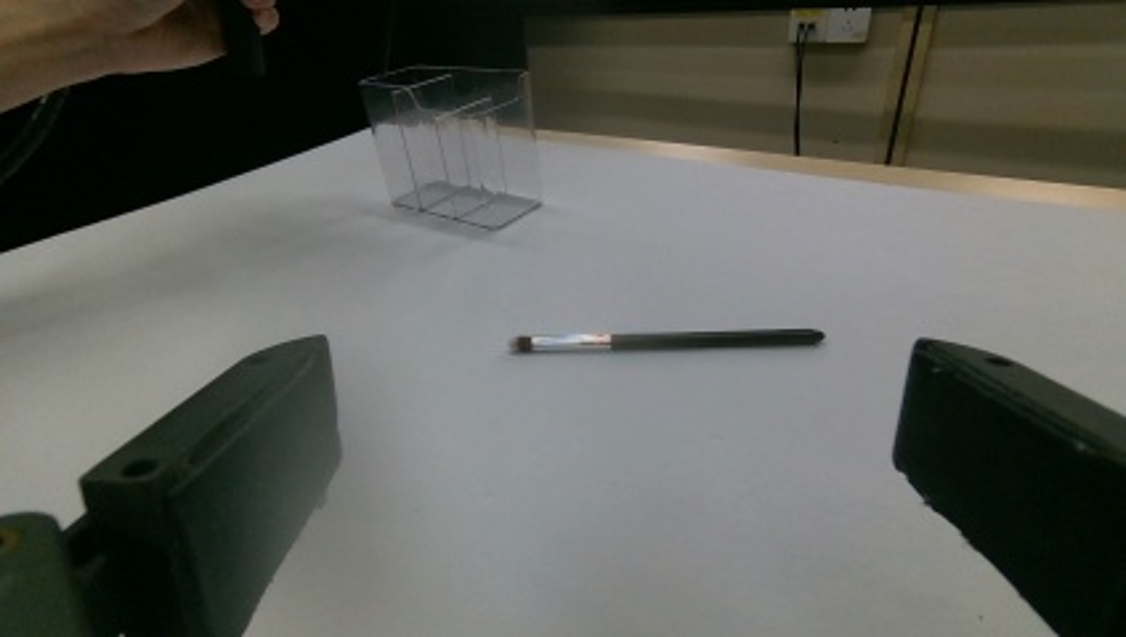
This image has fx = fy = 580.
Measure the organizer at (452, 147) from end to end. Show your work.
Real span: about 12.8 cm
Edges: (442, 66), (460, 222)
Span in pixels = sqrt((460 - 442)^2 + (222 - 66)^2) = 157 px
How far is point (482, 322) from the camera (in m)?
0.324
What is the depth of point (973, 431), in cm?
7.8
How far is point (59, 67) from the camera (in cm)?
35.7
